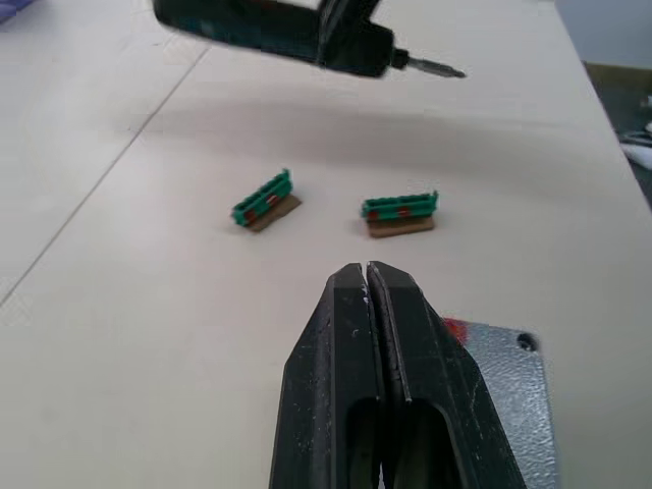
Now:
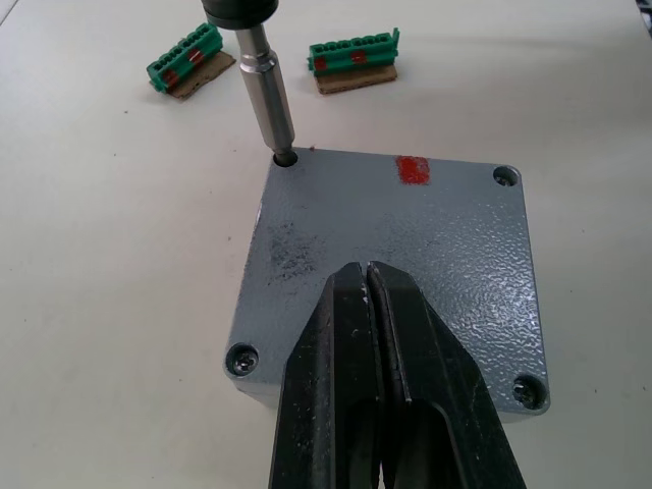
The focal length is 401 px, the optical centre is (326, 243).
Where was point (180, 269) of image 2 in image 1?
[250, 383]
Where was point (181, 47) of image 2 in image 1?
[261, 192]
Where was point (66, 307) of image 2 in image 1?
[152, 407]
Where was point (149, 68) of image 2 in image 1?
[234, 208]
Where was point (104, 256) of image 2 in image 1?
[187, 364]
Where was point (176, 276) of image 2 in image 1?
[246, 389]
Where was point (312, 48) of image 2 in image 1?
[367, 202]
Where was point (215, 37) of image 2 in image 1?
[287, 184]
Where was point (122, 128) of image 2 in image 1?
[207, 253]
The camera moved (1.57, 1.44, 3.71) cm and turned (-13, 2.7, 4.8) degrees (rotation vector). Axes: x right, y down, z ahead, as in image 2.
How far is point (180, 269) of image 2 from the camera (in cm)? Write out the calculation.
Match in image 1: (250, 383)
Lens distortion: small
Without the rotation = (250, 383) rotated by (13, -2.7, -4.8) degrees = (243, 294)
Disparity in x = 243 - 180 = 63 px
Pixels from centre = 243 - 326 = -83 px
Depth = (focal length * move right - pixels from centre * move ahead) / disparity = (401 * 1.57 - (-83) * 3.71) / 63 = (629.57 - (-307.93)) / 63 = 937.5 / 63 = 14.9 cm
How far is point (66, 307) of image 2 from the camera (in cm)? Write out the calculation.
Match in image 1: (152, 407)
Lens distortion: small
Without the rotation = (152, 407) rotated by (13, -2.7, -4.8) degrees = (152, 324)
Disparity in x = 152 - 66 = 86 px
Pixels from centre = 152 - 326 = -174 px
Depth = (focal length * move right - pixels from centre * move ahead) / disparity = (401 * 1.57 - (-174) * 3.71) / 86 = (629.57 - (-645.54)) / 86 = 1275.11 / 86 = 14.8 cm
